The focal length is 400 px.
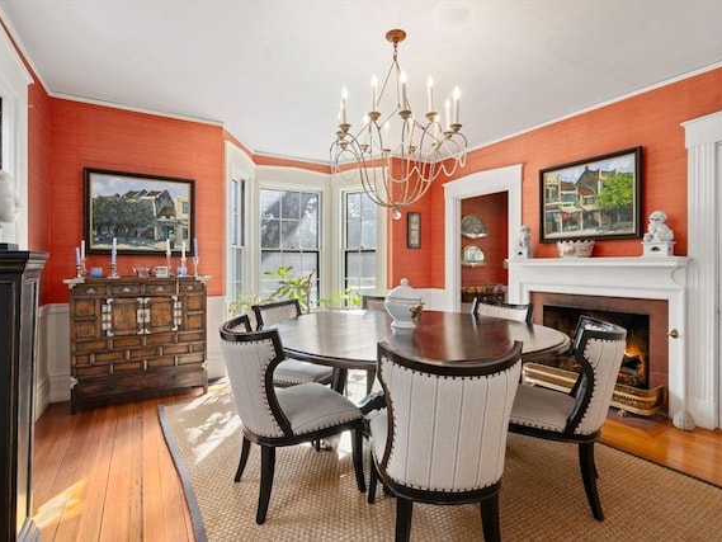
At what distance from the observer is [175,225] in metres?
3.86

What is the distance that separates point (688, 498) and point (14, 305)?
3126 millimetres

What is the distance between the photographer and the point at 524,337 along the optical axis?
2.12 meters

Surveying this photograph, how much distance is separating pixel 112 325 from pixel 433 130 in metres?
3.50

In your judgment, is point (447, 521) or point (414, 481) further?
point (447, 521)

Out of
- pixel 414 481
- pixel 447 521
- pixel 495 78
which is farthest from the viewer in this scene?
pixel 495 78

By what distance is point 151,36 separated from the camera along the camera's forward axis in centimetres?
250

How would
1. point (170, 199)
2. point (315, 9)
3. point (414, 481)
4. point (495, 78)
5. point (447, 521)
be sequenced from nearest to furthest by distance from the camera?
1. point (414, 481)
2. point (447, 521)
3. point (315, 9)
4. point (495, 78)
5. point (170, 199)

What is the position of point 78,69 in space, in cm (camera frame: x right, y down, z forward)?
(-211, -151, 296)

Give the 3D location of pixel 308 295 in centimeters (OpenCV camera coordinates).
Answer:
(-63, 29, 483)

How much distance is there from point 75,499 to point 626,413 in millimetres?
3817

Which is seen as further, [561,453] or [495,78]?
[495,78]

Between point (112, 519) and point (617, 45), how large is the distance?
3.94 metres

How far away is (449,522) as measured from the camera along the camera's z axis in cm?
186

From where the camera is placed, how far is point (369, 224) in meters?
5.32

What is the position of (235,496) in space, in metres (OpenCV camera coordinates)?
(-0.65, 1.17, 2.06)

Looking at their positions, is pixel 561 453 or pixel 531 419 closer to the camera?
pixel 531 419

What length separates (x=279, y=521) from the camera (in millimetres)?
1871

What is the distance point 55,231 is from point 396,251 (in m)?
3.53

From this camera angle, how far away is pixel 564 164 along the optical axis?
3.82 meters

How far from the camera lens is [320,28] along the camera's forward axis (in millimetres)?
2378

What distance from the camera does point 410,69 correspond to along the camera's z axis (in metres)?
2.86

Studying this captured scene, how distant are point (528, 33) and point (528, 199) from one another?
2.05 meters
